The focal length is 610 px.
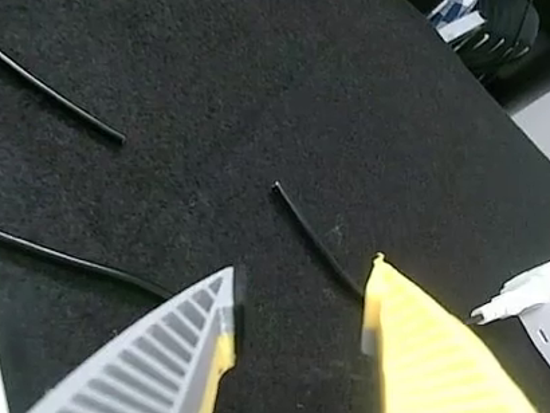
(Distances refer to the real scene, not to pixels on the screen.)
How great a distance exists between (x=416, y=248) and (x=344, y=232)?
44 mm

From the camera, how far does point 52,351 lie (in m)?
0.172

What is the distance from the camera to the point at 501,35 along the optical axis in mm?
870

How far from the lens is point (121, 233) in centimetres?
20.0

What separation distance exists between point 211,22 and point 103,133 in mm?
90

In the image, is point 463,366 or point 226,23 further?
point 226,23

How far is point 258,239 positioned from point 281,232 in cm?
1.2

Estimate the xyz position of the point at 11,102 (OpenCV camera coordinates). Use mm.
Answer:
(-86, -34, 199)

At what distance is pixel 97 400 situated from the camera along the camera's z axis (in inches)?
3.57

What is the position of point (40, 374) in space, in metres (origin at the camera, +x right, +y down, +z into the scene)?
(-0.063, 0.045, 0.168)

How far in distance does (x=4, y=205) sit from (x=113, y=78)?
69mm

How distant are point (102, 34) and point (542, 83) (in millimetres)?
1635

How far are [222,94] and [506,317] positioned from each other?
0.579 feet

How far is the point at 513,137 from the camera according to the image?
15.70 inches

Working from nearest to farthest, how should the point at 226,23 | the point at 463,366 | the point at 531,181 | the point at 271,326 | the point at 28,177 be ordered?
the point at 463,366 → the point at 28,177 → the point at 271,326 → the point at 226,23 → the point at 531,181

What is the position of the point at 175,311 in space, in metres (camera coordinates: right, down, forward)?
(-0.019, 0.020, 0.114)

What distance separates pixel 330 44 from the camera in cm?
32.4

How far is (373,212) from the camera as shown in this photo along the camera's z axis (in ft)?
0.921

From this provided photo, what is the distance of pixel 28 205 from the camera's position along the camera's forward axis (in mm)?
187

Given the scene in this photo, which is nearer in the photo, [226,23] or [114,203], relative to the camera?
[114,203]

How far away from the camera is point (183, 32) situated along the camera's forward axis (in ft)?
0.859

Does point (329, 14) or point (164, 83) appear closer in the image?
point (164, 83)

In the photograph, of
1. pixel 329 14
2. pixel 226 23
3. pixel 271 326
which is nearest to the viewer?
pixel 271 326
